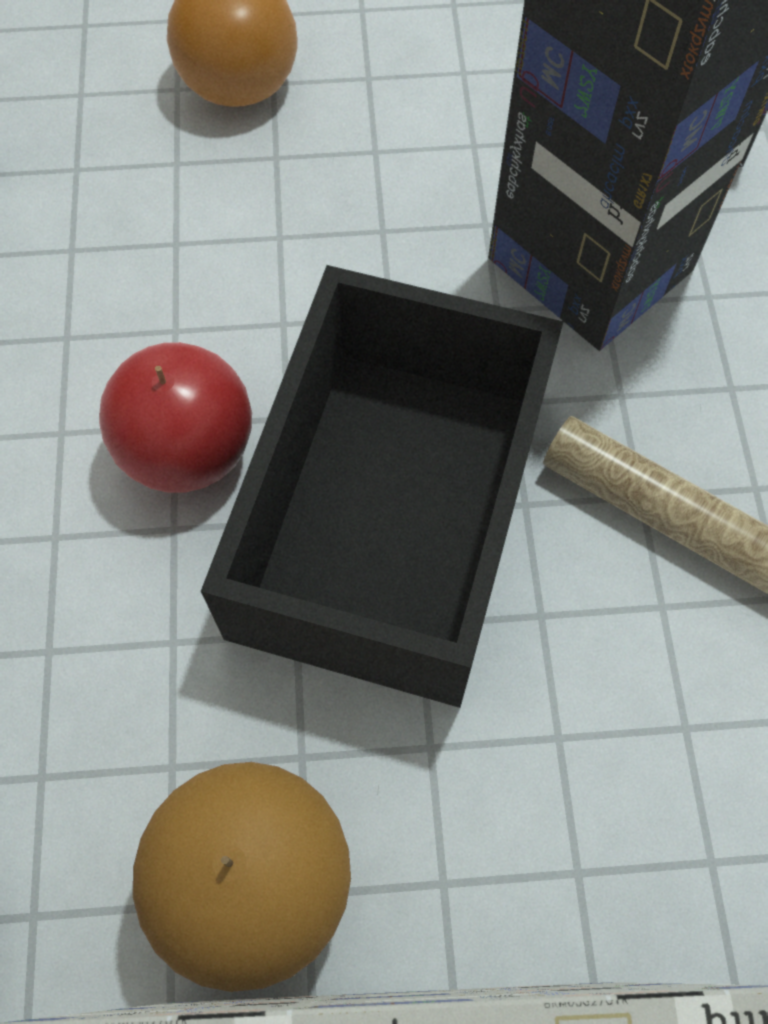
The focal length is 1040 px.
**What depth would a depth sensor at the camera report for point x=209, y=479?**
Approx. 44.2 cm

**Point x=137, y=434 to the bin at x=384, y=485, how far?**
Approx. 11.1 cm

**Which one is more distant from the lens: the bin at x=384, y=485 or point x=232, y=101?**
Point x=232, y=101

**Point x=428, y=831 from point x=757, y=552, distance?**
Approx. 17.6 cm

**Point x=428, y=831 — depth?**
Approx. 40.9 cm

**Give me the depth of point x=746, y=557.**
Approx. 43.2 cm

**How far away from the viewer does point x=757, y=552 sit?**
Approx. 43.0 cm

